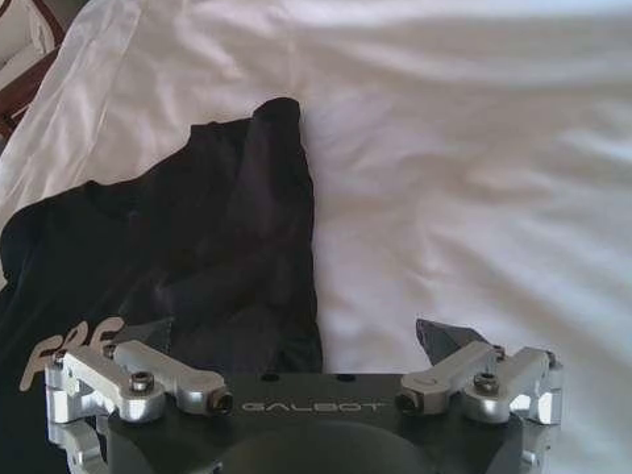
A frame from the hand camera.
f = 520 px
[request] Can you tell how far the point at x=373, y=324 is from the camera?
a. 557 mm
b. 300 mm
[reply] b
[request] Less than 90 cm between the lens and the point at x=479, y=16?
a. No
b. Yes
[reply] b
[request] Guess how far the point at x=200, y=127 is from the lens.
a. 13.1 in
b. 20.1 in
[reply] b
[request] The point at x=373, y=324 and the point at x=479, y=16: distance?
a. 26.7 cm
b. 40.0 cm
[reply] a
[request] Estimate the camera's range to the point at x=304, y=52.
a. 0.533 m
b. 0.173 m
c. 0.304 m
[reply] a
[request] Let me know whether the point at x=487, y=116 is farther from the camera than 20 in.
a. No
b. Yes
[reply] a
